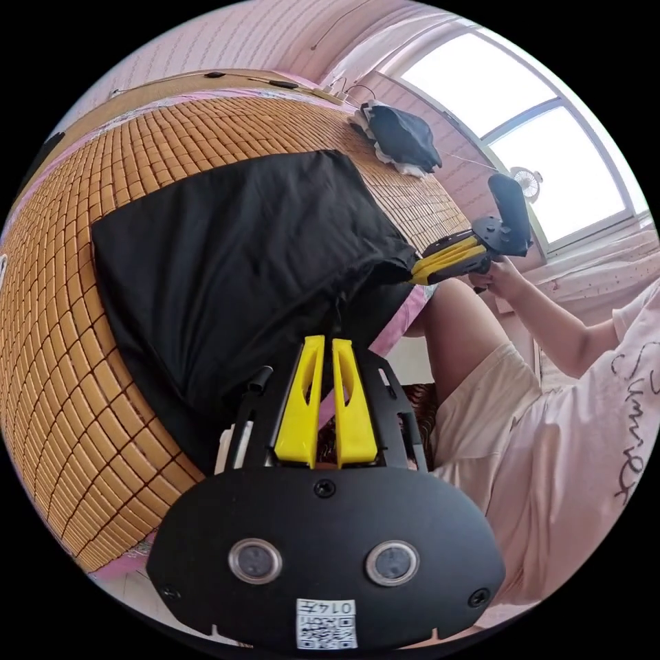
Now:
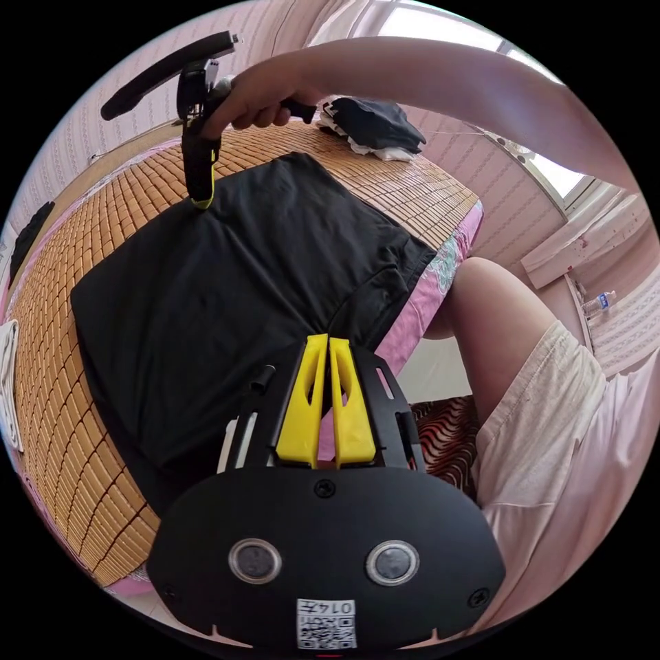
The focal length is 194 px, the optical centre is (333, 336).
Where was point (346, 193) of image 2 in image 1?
[373, 203]
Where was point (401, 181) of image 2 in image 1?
[410, 197]
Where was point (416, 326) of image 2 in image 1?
[404, 323]
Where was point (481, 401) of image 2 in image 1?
[442, 387]
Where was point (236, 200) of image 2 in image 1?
[287, 181]
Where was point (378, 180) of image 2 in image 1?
[393, 193]
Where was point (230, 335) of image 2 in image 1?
[286, 302]
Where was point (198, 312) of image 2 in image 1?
[258, 277]
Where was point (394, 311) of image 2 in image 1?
[395, 308]
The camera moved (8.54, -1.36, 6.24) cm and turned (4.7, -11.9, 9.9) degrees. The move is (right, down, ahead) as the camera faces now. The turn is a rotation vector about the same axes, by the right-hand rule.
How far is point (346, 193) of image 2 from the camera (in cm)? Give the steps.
In image 1: (373, 203)
Lens distortion: too large to triangulate
Estimated depth ≈ 28.6 cm
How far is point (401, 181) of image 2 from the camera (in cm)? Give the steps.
In image 1: (410, 197)
Lens distortion: too large to triangulate
Estimated depth ≈ 42.7 cm
